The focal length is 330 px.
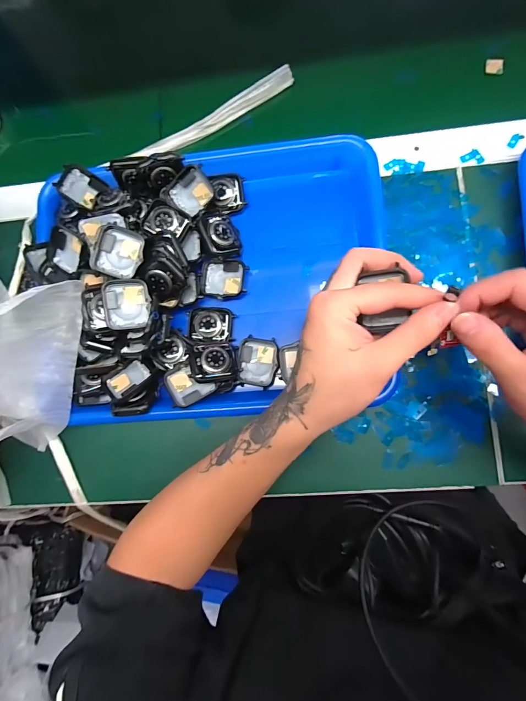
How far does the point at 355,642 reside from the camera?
29.3cm

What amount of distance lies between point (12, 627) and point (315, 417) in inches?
37.95

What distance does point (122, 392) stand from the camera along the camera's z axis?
0.303 meters

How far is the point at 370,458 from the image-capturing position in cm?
30.9

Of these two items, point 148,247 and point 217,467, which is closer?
point 217,467

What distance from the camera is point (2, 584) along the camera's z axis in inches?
28.75

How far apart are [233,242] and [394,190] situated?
16.8 cm

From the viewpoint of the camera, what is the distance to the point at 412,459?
30.5 centimetres

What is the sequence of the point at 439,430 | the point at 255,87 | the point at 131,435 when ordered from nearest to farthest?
the point at 439,430
the point at 255,87
the point at 131,435

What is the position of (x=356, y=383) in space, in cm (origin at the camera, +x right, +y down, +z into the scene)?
(5.9, 2.1, 21.1)

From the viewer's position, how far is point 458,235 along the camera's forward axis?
1.047 feet

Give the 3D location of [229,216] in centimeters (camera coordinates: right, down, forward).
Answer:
(-3.3, -13.3, 33.3)

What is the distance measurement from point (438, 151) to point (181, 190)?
254 millimetres

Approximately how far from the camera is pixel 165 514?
10.28 inches

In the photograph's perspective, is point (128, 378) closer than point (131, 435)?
Yes

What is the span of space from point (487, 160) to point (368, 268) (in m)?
0.208

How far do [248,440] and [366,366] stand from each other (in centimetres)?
9.8

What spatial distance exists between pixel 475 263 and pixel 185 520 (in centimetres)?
34.0

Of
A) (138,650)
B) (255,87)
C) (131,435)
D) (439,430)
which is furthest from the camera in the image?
(131,435)

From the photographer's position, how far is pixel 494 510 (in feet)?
1.391

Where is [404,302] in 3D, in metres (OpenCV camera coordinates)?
(0.089, -0.030, 0.210)

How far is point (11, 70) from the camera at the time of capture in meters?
1.279

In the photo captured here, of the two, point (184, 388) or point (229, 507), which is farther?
point (184, 388)
